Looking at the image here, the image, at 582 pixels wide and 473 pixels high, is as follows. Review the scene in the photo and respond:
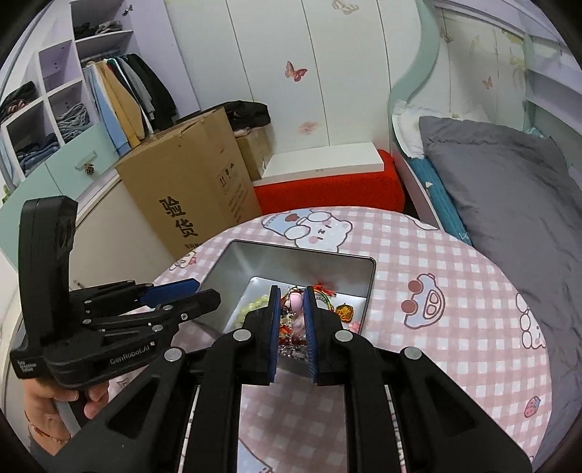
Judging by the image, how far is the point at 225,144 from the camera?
827mm

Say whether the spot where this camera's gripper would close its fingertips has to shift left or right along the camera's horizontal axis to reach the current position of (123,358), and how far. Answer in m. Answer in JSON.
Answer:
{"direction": "left", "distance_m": 0.089}

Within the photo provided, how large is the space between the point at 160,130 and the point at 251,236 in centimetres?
111.7

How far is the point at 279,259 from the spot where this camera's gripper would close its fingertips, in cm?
8.9

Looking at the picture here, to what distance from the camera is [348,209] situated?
312 millimetres

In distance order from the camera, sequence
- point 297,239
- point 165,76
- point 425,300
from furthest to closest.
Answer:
point 165,76
point 297,239
point 425,300

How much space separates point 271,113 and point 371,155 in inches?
24.10

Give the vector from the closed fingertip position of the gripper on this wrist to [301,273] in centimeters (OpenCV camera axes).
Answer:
(1.0, -0.1, 9.0)

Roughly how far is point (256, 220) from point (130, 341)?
0.892 ft

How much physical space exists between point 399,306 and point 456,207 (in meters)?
0.63

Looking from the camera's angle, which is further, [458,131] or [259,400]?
[458,131]

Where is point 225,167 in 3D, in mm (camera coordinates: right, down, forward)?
(-253, -271, 819)

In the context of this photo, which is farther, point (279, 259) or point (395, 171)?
point (395, 171)

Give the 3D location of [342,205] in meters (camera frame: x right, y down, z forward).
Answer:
(0.262, -0.162, 1.116)

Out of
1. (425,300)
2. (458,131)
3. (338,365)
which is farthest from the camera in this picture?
(458,131)

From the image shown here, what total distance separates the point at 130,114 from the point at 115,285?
106.0 centimetres

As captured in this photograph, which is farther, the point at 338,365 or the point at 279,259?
the point at 279,259

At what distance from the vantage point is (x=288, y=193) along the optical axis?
1.11 meters

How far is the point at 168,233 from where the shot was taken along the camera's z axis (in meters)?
0.94

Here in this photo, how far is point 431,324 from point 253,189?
1.02 metres

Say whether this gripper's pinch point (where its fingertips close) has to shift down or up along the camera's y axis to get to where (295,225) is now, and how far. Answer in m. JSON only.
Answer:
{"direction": "up", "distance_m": 0.053}

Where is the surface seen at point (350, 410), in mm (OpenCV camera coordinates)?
(16, 48, 47)

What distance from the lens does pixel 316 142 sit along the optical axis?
125.9 centimetres

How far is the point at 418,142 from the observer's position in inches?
35.18

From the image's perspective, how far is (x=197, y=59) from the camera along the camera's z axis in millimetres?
916

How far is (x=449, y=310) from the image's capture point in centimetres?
17.5

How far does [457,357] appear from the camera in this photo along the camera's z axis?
5.50 inches
